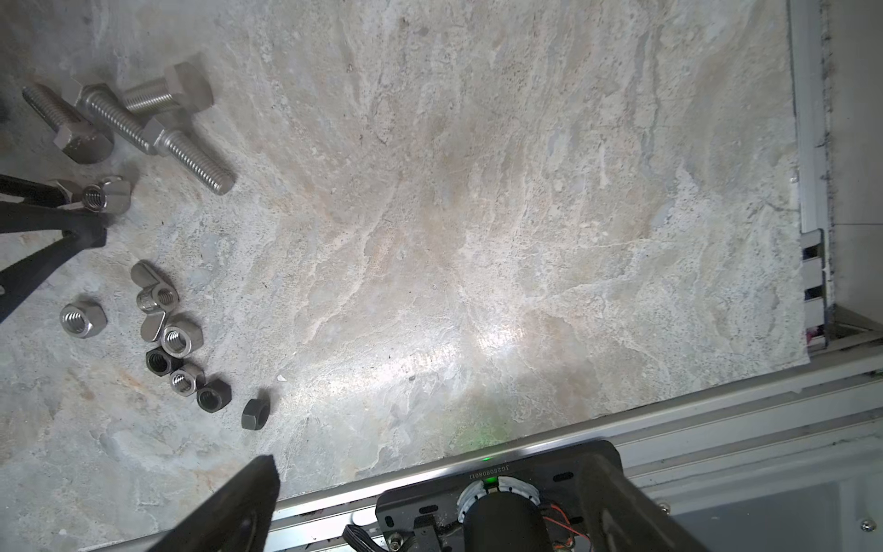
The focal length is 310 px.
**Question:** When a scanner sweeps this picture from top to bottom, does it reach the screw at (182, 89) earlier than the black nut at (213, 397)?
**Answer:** yes

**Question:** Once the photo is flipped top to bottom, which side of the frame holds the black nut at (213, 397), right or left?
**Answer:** left

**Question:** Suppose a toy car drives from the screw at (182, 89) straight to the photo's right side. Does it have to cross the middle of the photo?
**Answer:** yes

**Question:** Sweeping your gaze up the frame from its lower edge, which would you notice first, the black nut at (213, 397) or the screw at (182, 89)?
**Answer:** the black nut

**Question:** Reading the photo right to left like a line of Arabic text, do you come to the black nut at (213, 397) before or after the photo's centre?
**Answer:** after

